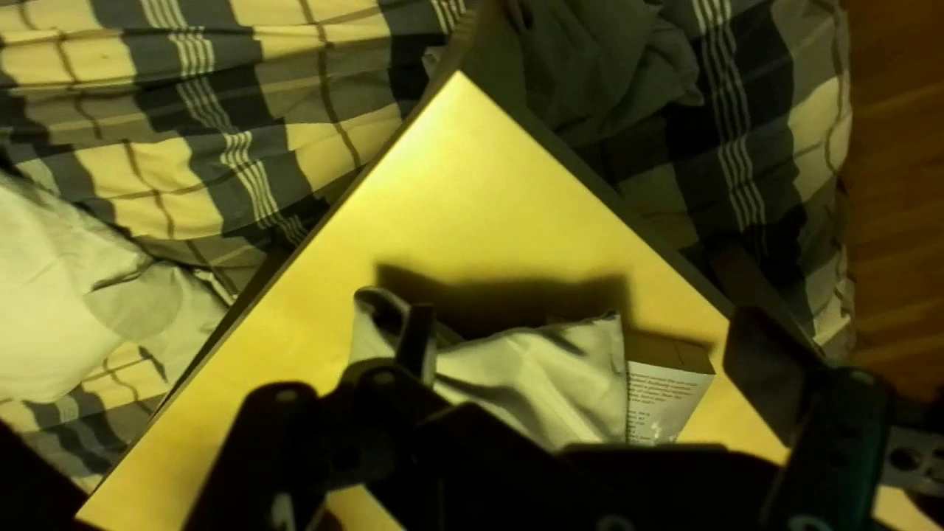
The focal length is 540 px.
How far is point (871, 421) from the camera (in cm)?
9.5
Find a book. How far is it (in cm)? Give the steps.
Location: (664, 399)
Edge pixels: (627, 388), (708, 386)
Size in the image = √((708 - 627)² + (388 - 386)²) = 81 px
Real size ≈ 4.8 cm
Distance = focal length × real size / size in the image = 540 × 4.8 / 81 = 32.0 cm
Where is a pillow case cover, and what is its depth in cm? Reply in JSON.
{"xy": [546, 377], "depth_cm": 31.4}
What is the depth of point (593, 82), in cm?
55.7
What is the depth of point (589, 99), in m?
0.58
